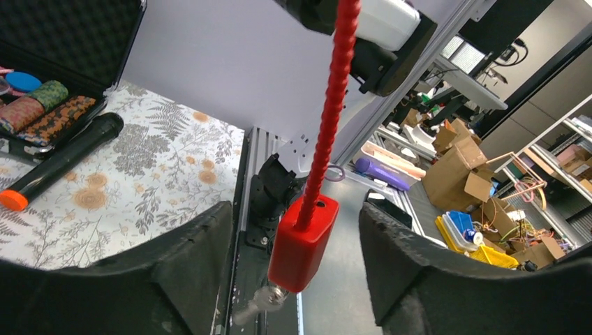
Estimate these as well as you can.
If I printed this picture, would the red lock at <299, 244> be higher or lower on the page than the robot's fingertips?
lower
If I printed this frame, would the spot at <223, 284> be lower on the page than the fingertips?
yes
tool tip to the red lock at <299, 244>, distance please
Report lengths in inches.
approx 1.5in
